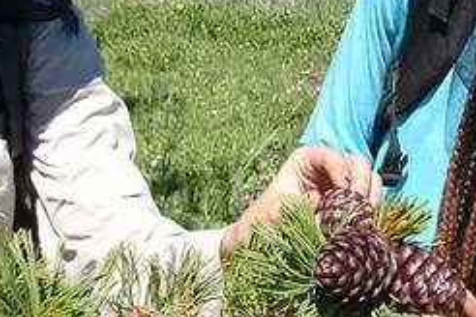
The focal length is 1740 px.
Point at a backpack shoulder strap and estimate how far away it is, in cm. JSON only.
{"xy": [434, 6], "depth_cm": 161.0}
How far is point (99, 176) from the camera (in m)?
1.67
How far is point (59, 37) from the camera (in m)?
1.70
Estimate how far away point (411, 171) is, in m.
1.65
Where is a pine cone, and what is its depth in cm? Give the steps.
Position in the image: (355, 267)
Edge pixels: (314, 277), (391, 256)
Apparent span = √((391 − 314)² + (277 − 256)²) = 80 px
Actual span ≈ 5.6 cm
Distance = focal length × actual span ÷ apparent span = 1740 × 5.6 ÷ 80 = 121.8 cm
